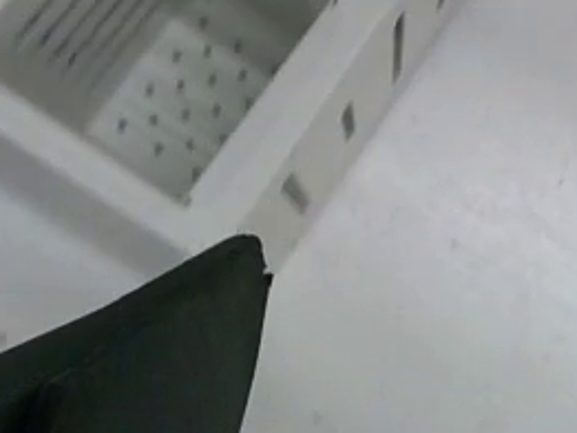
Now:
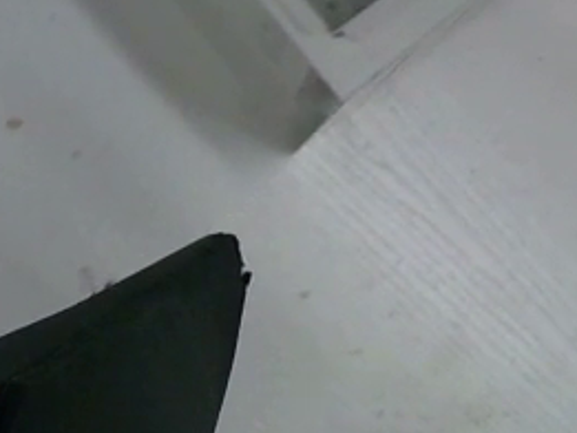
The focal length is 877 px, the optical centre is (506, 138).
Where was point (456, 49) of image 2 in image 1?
[401, 127]
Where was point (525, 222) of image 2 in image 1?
[523, 277]
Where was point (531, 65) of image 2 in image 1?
[483, 116]
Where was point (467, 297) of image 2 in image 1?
[484, 371]
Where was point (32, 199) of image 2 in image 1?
hidden
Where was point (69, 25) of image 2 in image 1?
[23, 231]
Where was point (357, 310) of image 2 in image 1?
[375, 418]
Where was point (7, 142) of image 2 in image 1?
hidden
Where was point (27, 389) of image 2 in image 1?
on the gripper
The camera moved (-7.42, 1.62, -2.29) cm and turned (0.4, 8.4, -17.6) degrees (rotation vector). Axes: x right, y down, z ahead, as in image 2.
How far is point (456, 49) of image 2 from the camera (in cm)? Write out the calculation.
In image 1: (401, 127)
Lens distortion: small
Without the rotation = (401, 127) rotated by (-0.4, -8.4, 17.6) degrees = (277, 81)
Parallax in x = 277 − 456 = -179 px
Pixels from centre = 277 − 506 = -229 px
Depth = (focal length × move right − pixels from centre × move ahead) ÷ parallax = (877 × (-7.42) − (-229) × (-2.29)) ÷ (-179) = (-6507.34 − 524.41) ÷ (-179) = -7031.75 ÷ (-179) = 39.3 cm
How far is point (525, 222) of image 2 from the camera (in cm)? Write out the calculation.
In image 1: (523, 277)
Lens distortion: small
Without the rotation = (523, 277) rotated by (-0.4, -8.4, 17.6) degrees = (351, 264)
Parallax in x = 351 − 525 = -174 px
Pixels from centre = 351 − 506 = -155 px
Depth = (focal length × move right − pixels from centre × move ahead) ÷ parallax = (877 × (-7.42) − (-155) × (-2.29)) ÷ (-174) = (-6507.34 − 354.95) ÷ (-174) = -6862.29 ÷ (-174) = 39.4 cm
